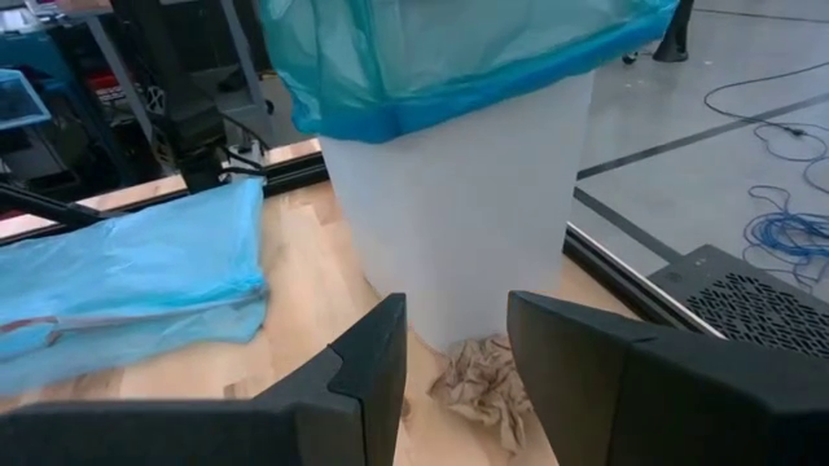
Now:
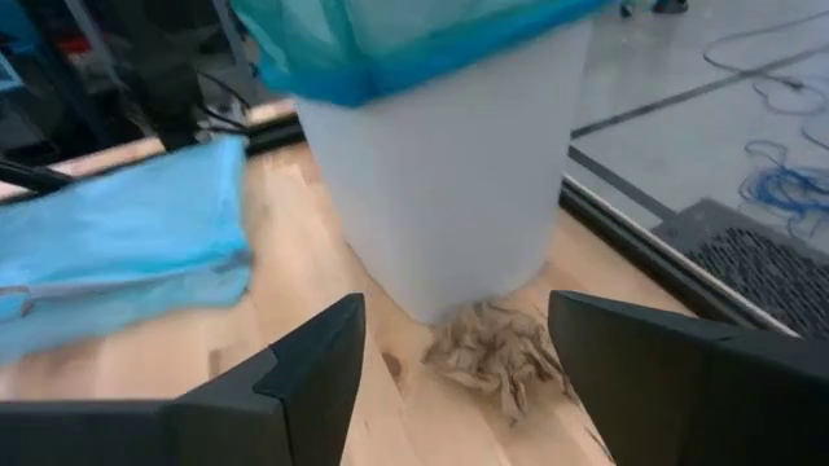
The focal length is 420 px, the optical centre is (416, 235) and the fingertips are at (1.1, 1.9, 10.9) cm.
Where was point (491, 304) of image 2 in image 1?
[495, 341]
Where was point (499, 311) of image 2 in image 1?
[502, 348]
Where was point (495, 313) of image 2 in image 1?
[498, 350]
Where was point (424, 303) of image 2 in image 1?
[437, 334]
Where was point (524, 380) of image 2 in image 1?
[523, 415]
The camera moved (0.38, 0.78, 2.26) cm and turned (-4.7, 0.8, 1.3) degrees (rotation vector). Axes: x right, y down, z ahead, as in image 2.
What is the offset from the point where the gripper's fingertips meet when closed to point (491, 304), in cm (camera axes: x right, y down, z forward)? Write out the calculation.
Same point in image 1: (495, 341)
Lens distortion: small
Without the rotation = (495, 341) rotated by (4.7, -0.8, -1.3) degrees = (490, 303)
Parallax in x = 490 − 491 = -1 px, too small to triangulate
Estimated depth ≈ 33.9 cm
Right of the camera = (x − centre x) × depth ÷ focal length = (491 − 416) × 33.9 ÷ 420 = 6.1 cm
Down from the camera = (y − centre y) × depth ÷ focal length = (304 − 235) × 33.9 ÷ 420 = 5.6 cm
Offset = (right, down, depth) − fingertips = (6.1, 5.6, 33.9) − (1.1, 1.9, 10.9) = (5.0, 3.7, 23.0) cm
Is that point where the fingertips would close? no
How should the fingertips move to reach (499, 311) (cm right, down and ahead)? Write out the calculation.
Same point in image 1: (502, 348)
Lens distortion: small
Without the rotation = (502, 348) rotated by (4.7, -0.8, -1.3) degrees = (497, 310)
Parallax in x = 497 − 499 = -2 px, too small to triangulate
Estimated depth ≈ 33.5 cm
Right of the camera = (x − centre x) × depth ÷ focal length = (499 − 416) × 33.5 ÷ 420 = 6.6 cm
Down from the camera = (y − centre y) × depth ÷ focal length = (311 − 235) × 33.5 ÷ 420 = 6.1 cm
Offset = (right, down, depth) − fingertips = (6.6, 6.1, 33.5) − (1.1, 1.9, 10.9) = (5.5, 4.2, 22.6) cm
Is that point where the fingertips would close? no
